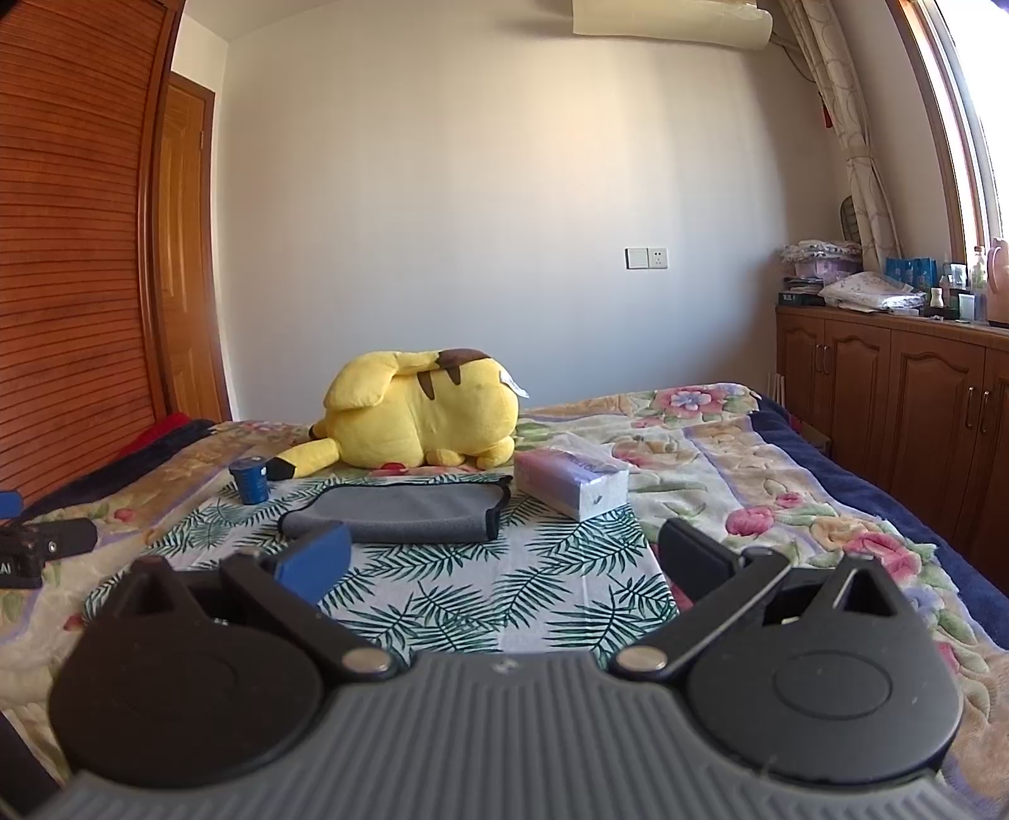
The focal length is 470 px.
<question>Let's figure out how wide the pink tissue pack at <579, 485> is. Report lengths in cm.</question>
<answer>8.3 cm</answer>
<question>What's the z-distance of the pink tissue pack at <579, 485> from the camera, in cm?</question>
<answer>56.2 cm</answer>
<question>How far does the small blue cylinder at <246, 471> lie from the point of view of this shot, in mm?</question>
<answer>654 mm</answer>
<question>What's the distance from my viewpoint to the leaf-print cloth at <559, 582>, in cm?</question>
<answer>44.9 cm</answer>
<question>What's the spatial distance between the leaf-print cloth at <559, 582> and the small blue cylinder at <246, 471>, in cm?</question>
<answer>51.4 cm</answer>
